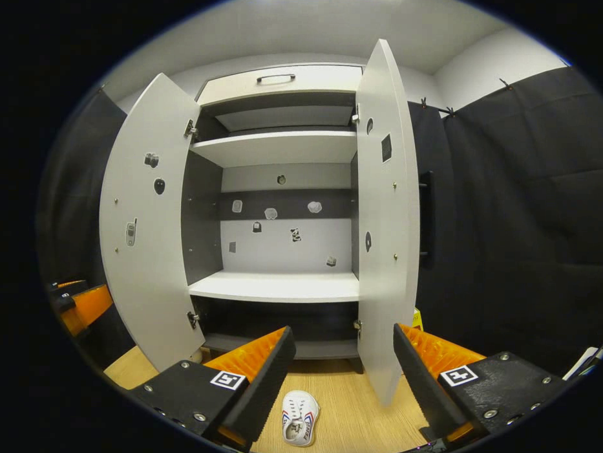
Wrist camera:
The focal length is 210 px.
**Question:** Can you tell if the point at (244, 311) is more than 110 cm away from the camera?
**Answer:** no

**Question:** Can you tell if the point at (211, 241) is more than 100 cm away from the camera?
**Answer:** no

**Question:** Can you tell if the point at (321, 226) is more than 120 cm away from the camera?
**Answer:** no

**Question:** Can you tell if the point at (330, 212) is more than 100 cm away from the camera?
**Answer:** no

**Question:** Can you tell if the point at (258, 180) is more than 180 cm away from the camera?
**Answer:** no

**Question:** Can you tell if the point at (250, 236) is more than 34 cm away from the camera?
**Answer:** yes

